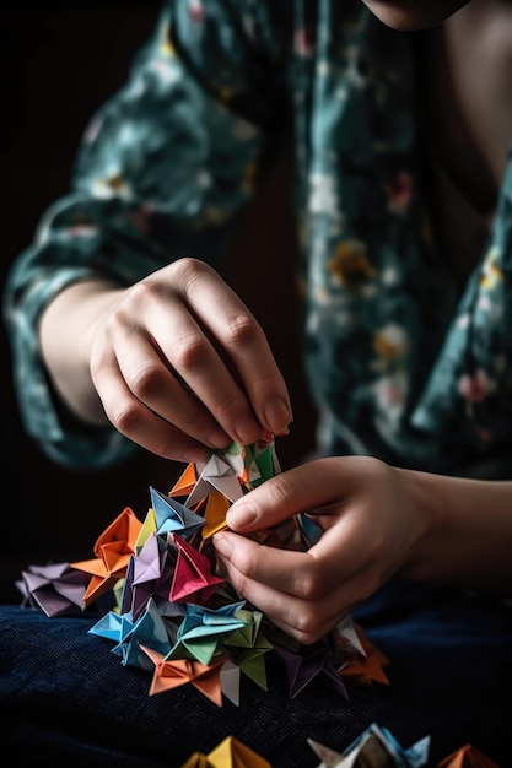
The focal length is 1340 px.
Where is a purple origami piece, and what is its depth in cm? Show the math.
Pixel: (311, 666)
Edges: (274, 650), (344, 683)
Apparent size = √((344 − 274)² + (683 − 650)²) = 77 px
True size ≈ 4.6 cm
Depth = focal length × true size / apparent size = 1340 × 4.6 / 77 = 80.1 cm
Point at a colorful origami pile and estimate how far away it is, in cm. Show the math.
Pixel: (190, 590)
Edges: (28, 568), (386, 679)
Apparent size = √((386 − 28)² + (679 − 568)²) = 375 px
True size ≈ 21.8 cm
Depth = focal length × true size / apparent size = 1340 × 21.8 / 375 = 77.9 cm
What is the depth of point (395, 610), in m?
0.974
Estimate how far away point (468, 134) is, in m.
1.143
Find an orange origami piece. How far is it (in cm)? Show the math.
Pixel: (111, 555)
Edges: (85, 604), (133, 512)
Apparent size = √((133 − 85)² + (604 − 512)²) = 104 px
True size ≈ 6.4 cm
Depth = focal length × true size / apparent size = 1340 × 6.4 / 104 = 82.5 cm
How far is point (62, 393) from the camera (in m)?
1.201
